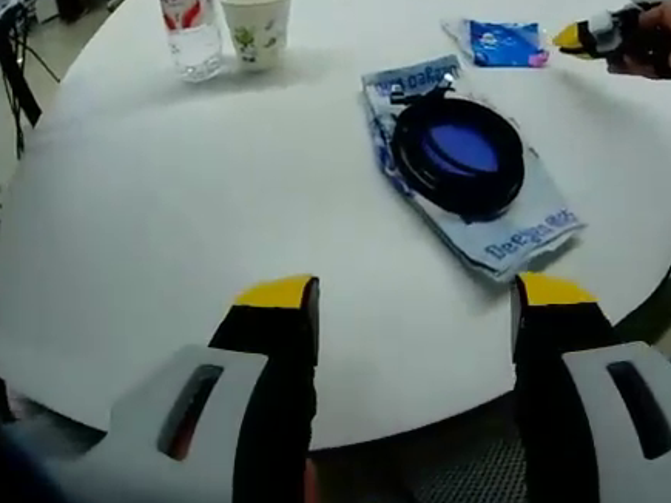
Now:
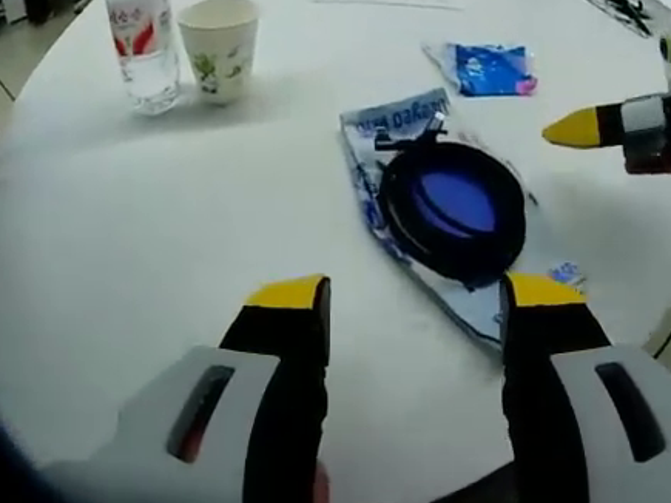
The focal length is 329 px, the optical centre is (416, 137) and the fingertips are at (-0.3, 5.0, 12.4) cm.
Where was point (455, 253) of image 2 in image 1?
[458, 190]
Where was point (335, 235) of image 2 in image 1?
[350, 178]
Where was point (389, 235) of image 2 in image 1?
[398, 173]
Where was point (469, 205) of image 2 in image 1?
[474, 150]
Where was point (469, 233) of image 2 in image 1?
[472, 173]
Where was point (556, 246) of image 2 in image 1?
[555, 196]
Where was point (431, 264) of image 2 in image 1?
[435, 199]
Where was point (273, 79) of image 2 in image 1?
[305, 54]
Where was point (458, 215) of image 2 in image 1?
[463, 158]
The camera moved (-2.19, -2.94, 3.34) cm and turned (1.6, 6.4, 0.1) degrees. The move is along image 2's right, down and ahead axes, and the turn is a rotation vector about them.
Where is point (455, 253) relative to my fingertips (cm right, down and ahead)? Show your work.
Match in image 1: (458, 190)
Lens distortion: too large to triangulate
Estimated depth ≈ 19.4 cm
Right of the camera ≈ 2.4 cm
Down from the camera ≈ 7.2 cm
From the fingertips = (right, down, depth) - fingertips = (2.4, 7.2, 19.4) - (-0.3, 5.0, 12.4) = (2.7, 2.2, 7.0) cm
Would the fingertips close on that exact spot? no
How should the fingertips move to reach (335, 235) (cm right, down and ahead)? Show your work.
Match in image 1: (350, 178)
Lens distortion: too large to triangulate
Estimated depth ≈ 20.3 cm
Right of the camera ≈ -5.3 cm
Down from the camera ≈ 6.3 cm
From the fingertips = (right, down, depth) - fingertips = (-5.3, 6.3, 20.3) - (-0.3, 5.0, 12.4) = (-5.0, 1.3, 7.9) cm
Would the fingertips close on that exact spot? no
